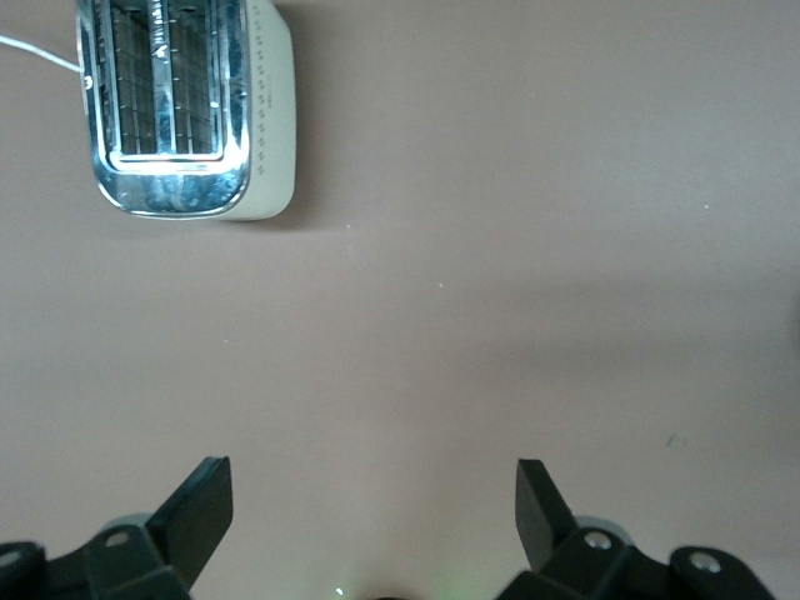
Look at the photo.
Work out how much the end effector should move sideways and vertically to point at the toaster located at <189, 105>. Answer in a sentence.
Jog 197 millimeters to the left and 227 millimeters up.

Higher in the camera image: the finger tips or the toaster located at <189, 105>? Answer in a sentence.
In the camera image, the toaster located at <189, 105> appears higher than the finger tips.

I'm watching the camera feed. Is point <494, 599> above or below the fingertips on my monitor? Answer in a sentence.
In the photo, point <494, 599> is below the fingertips.

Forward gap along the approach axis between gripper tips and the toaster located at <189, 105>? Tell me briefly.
319 millimeters ahead.

